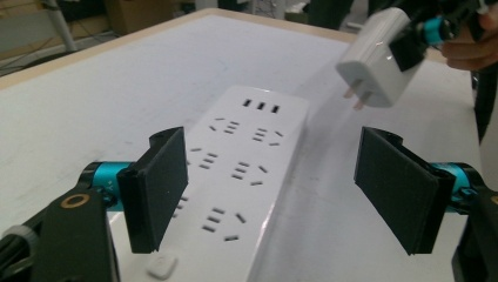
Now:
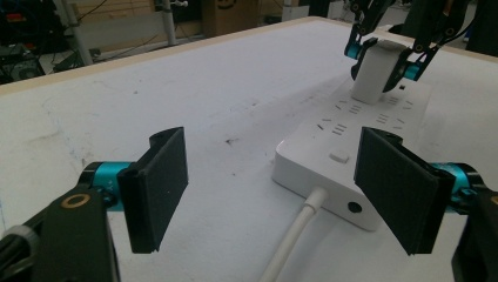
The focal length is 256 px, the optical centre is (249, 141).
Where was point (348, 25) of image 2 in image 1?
[242, 17]
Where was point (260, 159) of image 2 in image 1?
hidden
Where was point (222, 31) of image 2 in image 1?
[133, 24]
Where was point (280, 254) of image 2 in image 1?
out of view
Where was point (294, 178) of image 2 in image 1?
out of view
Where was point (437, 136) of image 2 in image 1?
[319, 164]
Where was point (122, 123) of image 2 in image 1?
out of view
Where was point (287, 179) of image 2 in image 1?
out of view
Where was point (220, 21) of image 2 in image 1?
[128, 14]
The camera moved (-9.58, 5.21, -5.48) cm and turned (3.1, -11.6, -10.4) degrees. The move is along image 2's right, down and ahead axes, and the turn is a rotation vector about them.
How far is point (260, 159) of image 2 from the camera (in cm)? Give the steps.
Same point in image 1: hidden, so can't triangulate
Depth ~ 22.9 cm
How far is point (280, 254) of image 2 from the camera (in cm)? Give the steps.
Same point in image 1: out of view, so can't triangulate
Depth ~ 14.7 cm
